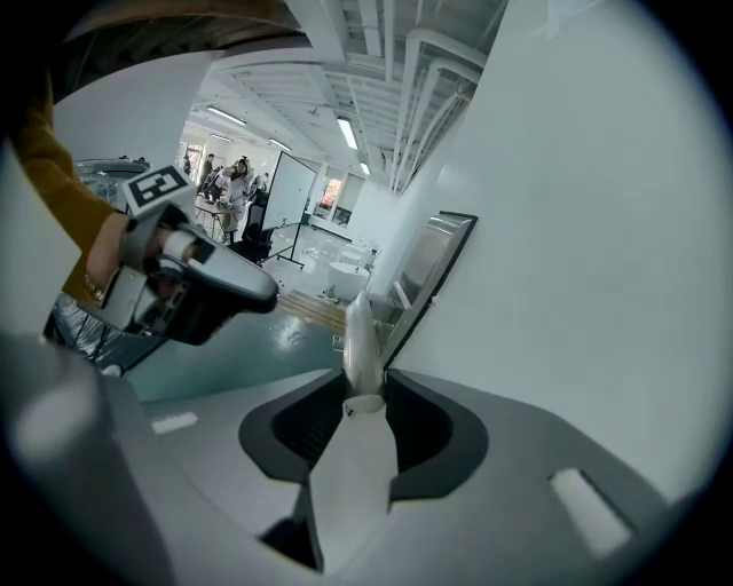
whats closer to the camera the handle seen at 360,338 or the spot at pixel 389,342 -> The handle seen at 360,338.
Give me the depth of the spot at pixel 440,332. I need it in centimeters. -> 13.2 cm.
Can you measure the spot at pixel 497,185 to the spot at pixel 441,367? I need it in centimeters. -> 15.1 cm.
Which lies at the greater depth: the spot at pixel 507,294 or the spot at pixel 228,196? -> The spot at pixel 228,196.
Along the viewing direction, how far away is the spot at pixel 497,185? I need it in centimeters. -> 10.9 cm.
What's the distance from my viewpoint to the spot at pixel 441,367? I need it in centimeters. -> 11.6 cm.
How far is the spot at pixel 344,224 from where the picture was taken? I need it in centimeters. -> 478.8 cm.
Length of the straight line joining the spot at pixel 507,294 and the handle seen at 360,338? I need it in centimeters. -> 9.6 cm.
